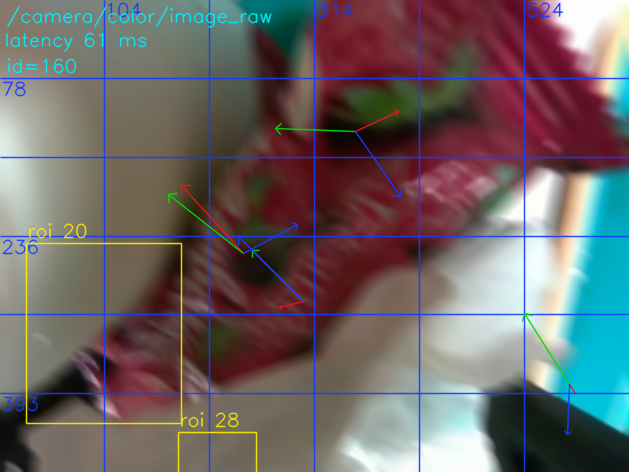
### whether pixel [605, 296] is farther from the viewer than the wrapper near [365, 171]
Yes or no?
yes

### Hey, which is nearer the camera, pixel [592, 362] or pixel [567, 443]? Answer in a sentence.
Comparing pixel [592, 362] and pixel [567, 443], the smaller distance from the camera belongs to pixel [567, 443].

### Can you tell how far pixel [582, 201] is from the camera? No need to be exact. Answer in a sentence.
The depth at pixel [582, 201] is 117 mm.

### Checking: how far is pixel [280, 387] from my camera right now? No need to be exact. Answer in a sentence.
From the look of it, pixel [280, 387] is 73 mm from the camera.

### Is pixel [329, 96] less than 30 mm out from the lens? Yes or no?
no

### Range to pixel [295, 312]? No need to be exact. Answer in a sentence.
The distance from the camera to pixel [295, 312] is 79 mm.

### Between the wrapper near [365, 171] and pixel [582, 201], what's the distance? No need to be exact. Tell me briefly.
Straight-line distance, the wrapper near [365, 171] to pixel [582, 201]: 76 mm.

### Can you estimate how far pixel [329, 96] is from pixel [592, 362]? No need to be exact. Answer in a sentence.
The direct distance between pixel [592, 362] and pixel [329, 96] works out to 120 mm.

